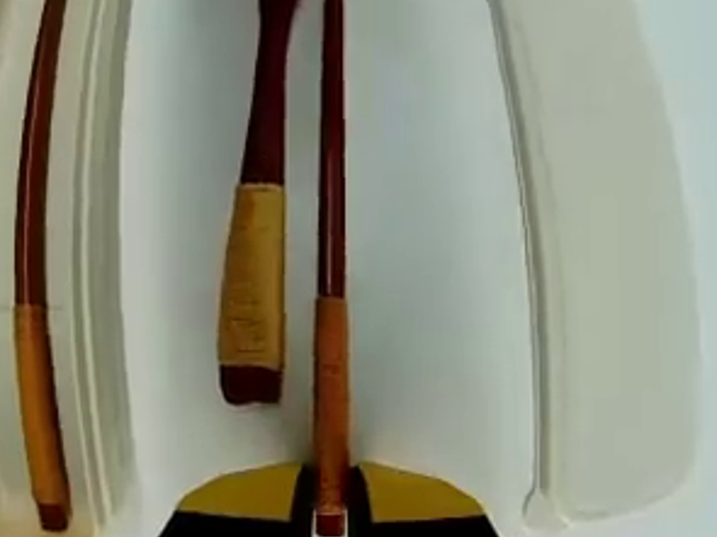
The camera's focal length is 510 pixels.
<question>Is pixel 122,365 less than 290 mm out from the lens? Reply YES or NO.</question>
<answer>YES</answer>
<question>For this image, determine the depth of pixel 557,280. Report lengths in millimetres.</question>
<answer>about 134 mm</answer>
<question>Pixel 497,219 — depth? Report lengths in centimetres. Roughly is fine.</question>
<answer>about 14 cm</answer>
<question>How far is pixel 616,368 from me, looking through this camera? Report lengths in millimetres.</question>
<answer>about 131 mm</answer>
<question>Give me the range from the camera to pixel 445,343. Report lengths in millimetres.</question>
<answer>about 130 mm</answer>
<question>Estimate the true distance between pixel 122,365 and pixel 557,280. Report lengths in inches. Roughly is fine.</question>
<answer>about 5 in</answer>
